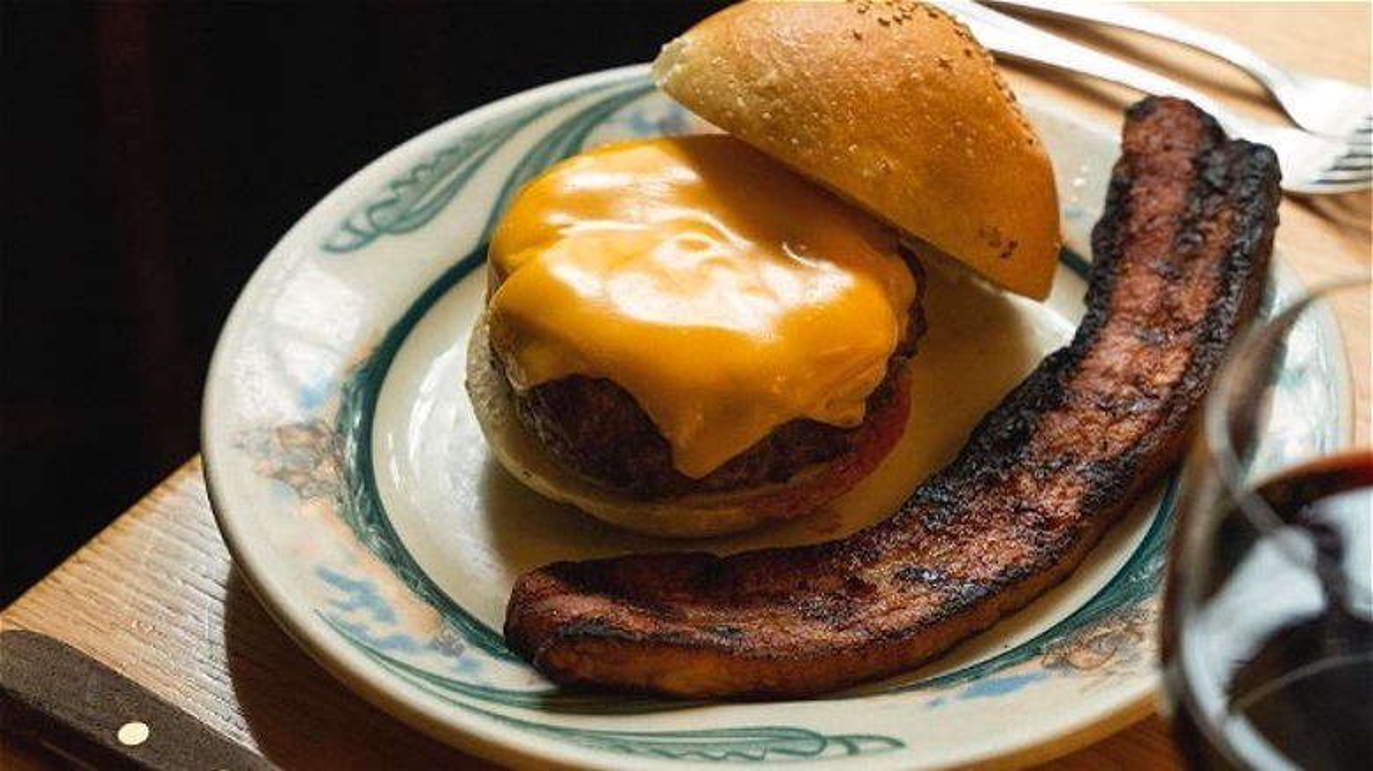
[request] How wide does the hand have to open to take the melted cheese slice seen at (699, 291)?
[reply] ~10.5 centimetres.
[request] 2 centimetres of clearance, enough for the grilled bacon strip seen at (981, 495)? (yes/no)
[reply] No.
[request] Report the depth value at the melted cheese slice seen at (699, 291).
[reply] ~66.2 centimetres.
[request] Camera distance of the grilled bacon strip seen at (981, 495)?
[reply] ~66.2 centimetres.
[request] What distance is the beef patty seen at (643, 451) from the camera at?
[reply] ~66.3 centimetres.
